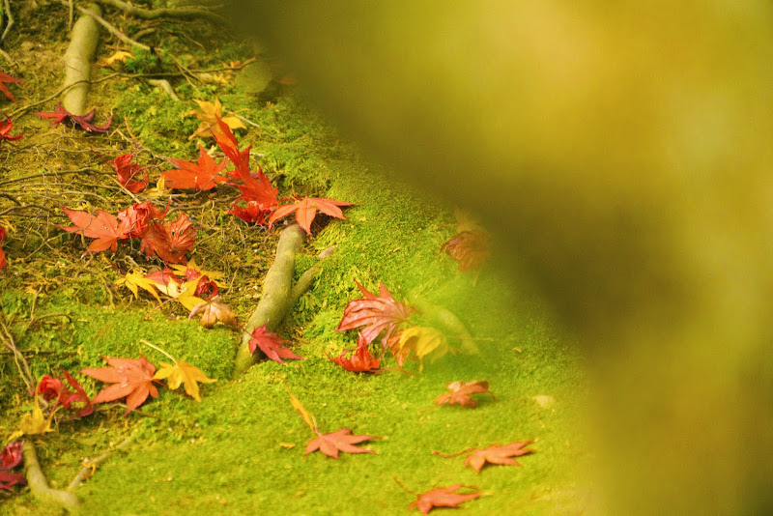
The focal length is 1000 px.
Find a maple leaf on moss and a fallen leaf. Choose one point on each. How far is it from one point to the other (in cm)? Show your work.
Maple leaf on moss: at (492, 454), depth ≈ 61.5 cm
Fallen leaf: at (308, 211), depth ≈ 84.5 cm
Gap in the image plane ≈ 20.6 cm
Depth gap = 84.5 - 61.5 = 23.0 cm
Total distance = √(gap in the image plane² + depth gap²) = √(20.6² + 23.0²) = 30.9 cm
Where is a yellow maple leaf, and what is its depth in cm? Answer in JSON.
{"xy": [183, 377], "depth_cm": 70.0}
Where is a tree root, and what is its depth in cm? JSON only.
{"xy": [272, 294], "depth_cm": 80.5}
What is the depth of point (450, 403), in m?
0.69
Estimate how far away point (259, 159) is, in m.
0.95
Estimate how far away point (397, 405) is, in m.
0.70
